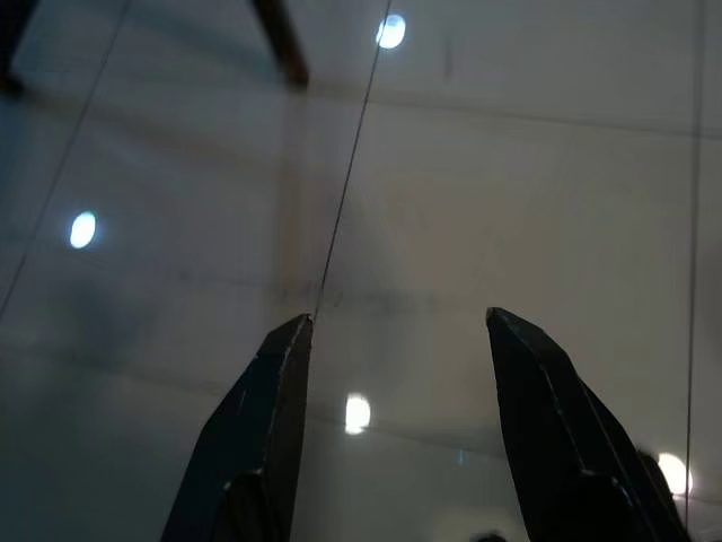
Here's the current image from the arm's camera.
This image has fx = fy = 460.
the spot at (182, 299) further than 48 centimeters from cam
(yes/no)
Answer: Yes
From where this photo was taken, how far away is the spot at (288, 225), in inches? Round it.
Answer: 29 inches
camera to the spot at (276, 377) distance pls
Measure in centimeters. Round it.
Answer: 8 centimeters
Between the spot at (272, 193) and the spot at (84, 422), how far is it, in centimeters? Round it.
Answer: 50 centimeters
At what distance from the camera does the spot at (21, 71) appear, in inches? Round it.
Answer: 33 inches
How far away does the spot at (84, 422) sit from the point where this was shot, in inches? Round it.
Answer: 30 inches
